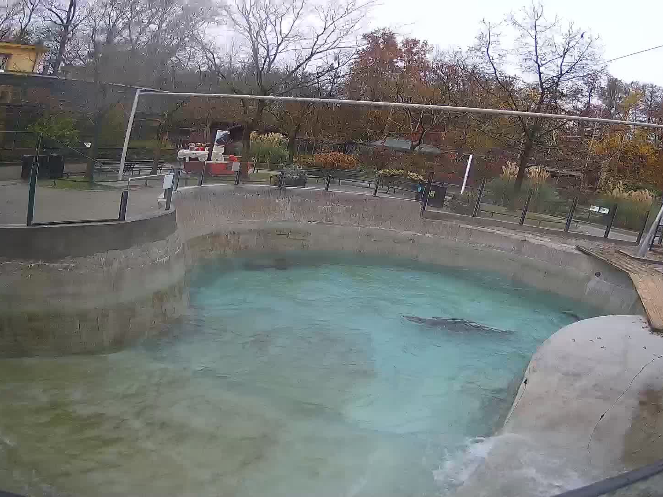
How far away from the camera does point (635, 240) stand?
17512 millimetres

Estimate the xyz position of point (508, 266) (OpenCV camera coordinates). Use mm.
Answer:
(4906, 501, 16697)

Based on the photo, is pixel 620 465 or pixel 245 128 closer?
pixel 620 465

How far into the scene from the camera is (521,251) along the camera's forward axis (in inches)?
656

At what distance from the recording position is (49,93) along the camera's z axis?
1503 centimetres

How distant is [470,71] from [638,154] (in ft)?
31.2

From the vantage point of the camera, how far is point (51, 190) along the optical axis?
1096 cm

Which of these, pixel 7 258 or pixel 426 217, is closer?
pixel 7 258

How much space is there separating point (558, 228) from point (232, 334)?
1087cm

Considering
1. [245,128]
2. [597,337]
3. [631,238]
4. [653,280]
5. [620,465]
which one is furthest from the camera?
[245,128]

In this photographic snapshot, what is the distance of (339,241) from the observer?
17.9 m

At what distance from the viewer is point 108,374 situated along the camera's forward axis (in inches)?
335

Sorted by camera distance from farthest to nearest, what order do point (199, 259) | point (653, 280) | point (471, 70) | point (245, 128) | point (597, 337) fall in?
point (471, 70) → point (245, 128) → point (199, 259) → point (653, 280) → point (597, 337)

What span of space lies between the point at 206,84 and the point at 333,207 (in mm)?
9484

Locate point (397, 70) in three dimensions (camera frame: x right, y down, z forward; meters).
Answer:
(3.62, -9.73, 33.21)

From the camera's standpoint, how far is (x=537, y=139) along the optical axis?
74.5ft

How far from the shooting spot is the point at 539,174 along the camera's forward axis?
22.4 meters

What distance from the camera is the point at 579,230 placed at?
1754 cm

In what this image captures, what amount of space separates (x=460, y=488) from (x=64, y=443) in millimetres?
4203

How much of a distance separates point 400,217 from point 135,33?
10.6 metres

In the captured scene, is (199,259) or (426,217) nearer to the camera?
(199,259)

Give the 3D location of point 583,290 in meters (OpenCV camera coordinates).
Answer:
(6.25, 1.04, 14.85)

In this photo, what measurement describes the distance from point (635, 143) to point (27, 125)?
27.4m
